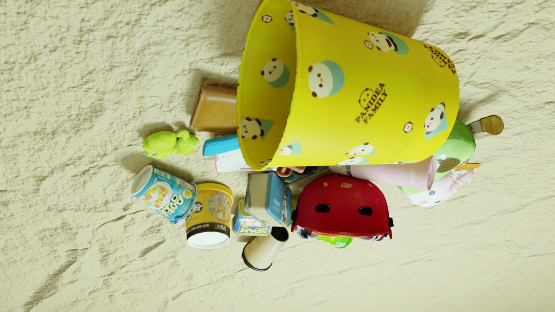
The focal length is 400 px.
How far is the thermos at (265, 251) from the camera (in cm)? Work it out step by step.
Opposite edges: (278, 226), (251, 268)
True span parallel to the image plane ≈ 13.5 cm
Apparent span = sqrt((278 - 251)^2 + (268 - 226)^2) = 50 px
Depth = focal length * true span / apparent span = 400 * 13.5 / 50 = 108.0 cm
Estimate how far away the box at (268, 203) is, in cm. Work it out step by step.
Opposite edges: (270, 172), (270, 226)
True span parallel to the image plane ≈ 11.5 cm
Apparent span = 226 - 172 = 54 px
Depth = focal length * true span / apparent span = 400 * 11.5 / 54 = 85.2 cm
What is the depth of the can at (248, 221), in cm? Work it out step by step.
Opposite edges: (231, 226), (271, 227)
True span parallel to the image plane ≈ 9.8 cm
Apparent span = sqrt((271 - 231)^2 + (227 - 226)^2) = 40 px
Depth = focal length * true span / apparent span = 400 * 9.8 / 40 = 98.0 cm
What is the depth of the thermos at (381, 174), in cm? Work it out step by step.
Opposite edges: (329, 168), (435, 158)
True span parallel to the image plane ≈ 20.3 cm
Apparent span = sqrt((435 - 329)^2 + (168 - 158)^2) = 106 px
Depth = focal length * true span / apparent span = 400 * 20.3 / 106 = 76.6 cm
